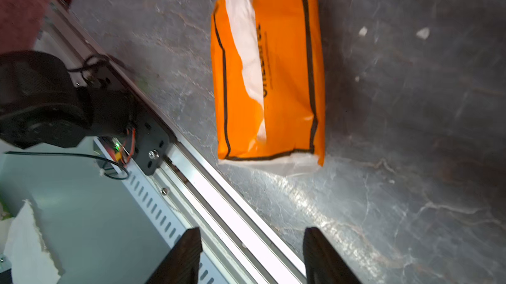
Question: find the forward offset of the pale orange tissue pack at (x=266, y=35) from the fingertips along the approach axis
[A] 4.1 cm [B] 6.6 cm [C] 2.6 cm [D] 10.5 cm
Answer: [D] 10.5 cm

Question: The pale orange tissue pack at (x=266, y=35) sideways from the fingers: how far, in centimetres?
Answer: 1.1 cm to the right.

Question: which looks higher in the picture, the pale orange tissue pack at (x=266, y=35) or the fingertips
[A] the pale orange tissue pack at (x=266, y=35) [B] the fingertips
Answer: [A] the pale orange tissue pack at (x=266, y=35)

